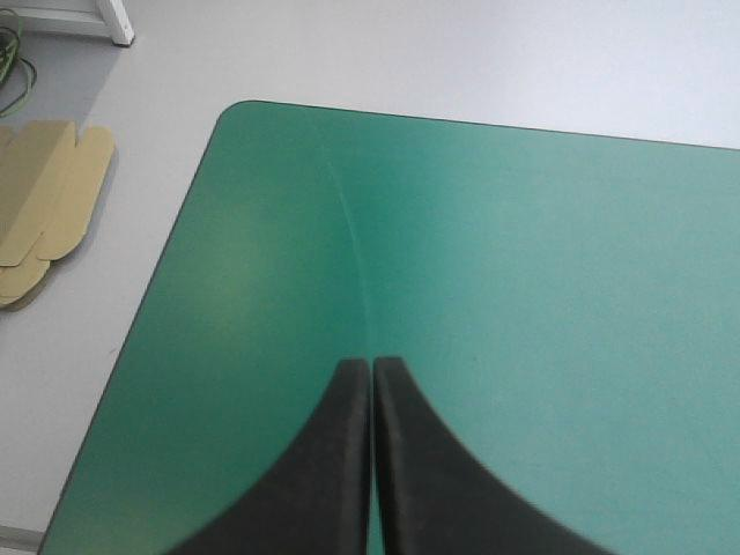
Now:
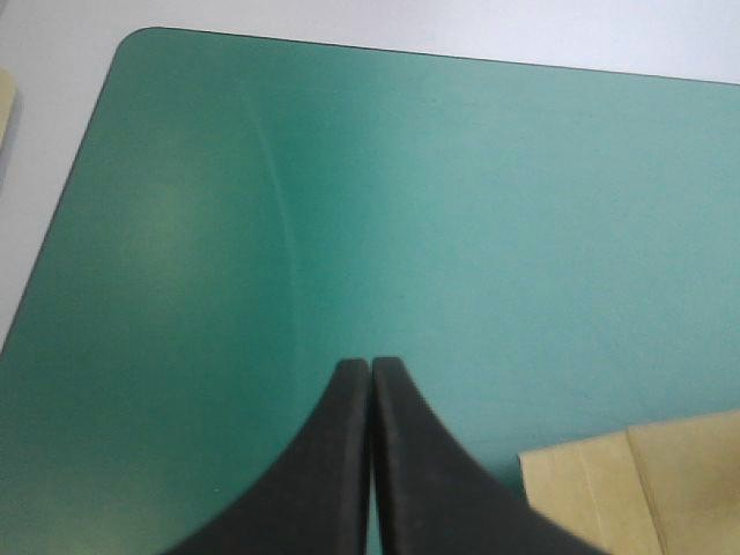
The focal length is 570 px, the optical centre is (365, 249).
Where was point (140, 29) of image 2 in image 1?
[238, 102]
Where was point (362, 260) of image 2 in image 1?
[436, 320]
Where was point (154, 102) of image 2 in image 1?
[250, 167]
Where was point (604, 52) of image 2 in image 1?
[679, 126]
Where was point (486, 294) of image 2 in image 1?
[559, 360]
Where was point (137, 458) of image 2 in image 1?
[219, 499]
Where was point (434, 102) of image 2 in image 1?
[508, 171]
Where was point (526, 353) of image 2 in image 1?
[601, 423]
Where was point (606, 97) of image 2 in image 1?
[682, 170]
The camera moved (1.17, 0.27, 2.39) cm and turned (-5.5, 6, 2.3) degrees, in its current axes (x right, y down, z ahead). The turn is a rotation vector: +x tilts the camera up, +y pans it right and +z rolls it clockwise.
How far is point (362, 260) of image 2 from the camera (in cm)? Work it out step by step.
In image 1: (436, 320)
Lens distortion: small
Corrected for the turn = (436, 320) rotated by (5.5, -6, -2.3) degrees = (377, 263)
Disparity in x = 377 - 362 = 15 px
Pixels from centre = 377 - 365 = 12 px
Depth = (focal length * move right - pixels from centre * move ahead) / disparity = (570 * 1.17 - 12 * 2.39) / 15 = (666.9 - 28.68) / 15 = 638.22 / 15 = 42.5 cm
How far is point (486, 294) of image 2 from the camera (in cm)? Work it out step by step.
In image 1: (559, 360)
Lens distortion: small
Corrected for the turn = (559, 360) rotated by (5.5, -6, -2.3) degrees = (495, 295)
Disparity in x = 495 - 486 = 9 px, too small to triangulate
Depth by eye ~ 42.1 cm
